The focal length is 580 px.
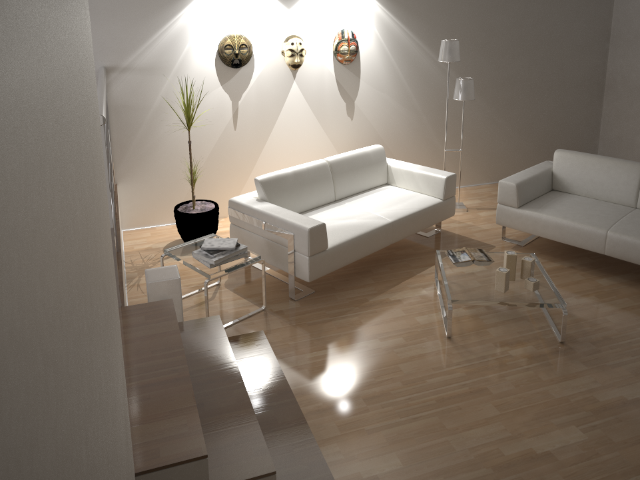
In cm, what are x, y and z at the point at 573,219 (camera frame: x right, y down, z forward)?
(194, -16, 451)

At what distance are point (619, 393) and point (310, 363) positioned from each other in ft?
5.45

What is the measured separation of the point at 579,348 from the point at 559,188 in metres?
1.89

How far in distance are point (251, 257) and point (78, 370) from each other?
3.40 meters

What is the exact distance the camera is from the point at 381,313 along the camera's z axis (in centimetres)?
402

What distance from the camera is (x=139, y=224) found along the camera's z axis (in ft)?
17.8

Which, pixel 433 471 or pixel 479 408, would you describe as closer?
pixel 433 471

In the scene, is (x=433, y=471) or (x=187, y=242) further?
(x=187, y=242)

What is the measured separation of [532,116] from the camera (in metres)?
6.46

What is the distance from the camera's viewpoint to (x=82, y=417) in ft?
1.67

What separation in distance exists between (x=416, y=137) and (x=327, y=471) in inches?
162

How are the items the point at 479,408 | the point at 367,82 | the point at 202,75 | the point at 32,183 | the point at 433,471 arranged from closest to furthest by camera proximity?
the point at 32,183 → the point at 433,471 → the point at 479,408 → the point at 202,75 → the point at 367,82

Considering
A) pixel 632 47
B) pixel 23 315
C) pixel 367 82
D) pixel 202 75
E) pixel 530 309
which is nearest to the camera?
pixel 23 315

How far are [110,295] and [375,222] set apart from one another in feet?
10.7

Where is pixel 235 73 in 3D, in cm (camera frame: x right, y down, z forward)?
(-78, -151, 517)

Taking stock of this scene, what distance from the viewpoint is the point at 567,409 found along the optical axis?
315 centimetres

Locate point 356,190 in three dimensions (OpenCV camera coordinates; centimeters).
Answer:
(32, -43, 505)

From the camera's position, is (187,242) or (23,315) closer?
(23,315)

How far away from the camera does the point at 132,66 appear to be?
15.9 feet

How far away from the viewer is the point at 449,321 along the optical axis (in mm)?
3694

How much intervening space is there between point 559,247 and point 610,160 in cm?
83

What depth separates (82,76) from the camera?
3.02 ft

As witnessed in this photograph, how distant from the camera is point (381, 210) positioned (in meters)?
4.69
